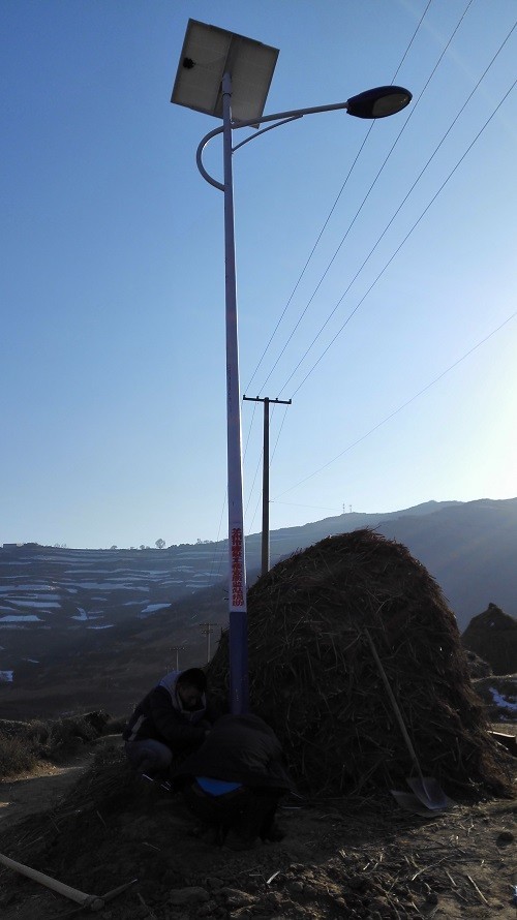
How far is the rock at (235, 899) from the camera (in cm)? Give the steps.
Opposite edges: (219, 892), (255, 901)
Actual size ≈ 21.6 cm
Apparent size = √((255 − 219)² + (901 − 892)²) = 37 px
Focal length ≈ 670 px
Distance from the camera = focal length × actual size ÷ apparent size = 670 × 21.6 ÷ 37 = 391.1 cm
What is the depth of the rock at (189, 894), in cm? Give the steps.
Opposite edges: (168, 899), (209, 894)
Actual size ≈ 24.2 cm
Apparent size = √((209 − 168)² + (899 − 894)²) = 41 px
Distance from the camera = focal length × actual size ÷ apparent size = 670 × 24.2 ÷ 41 = 395.5 cm
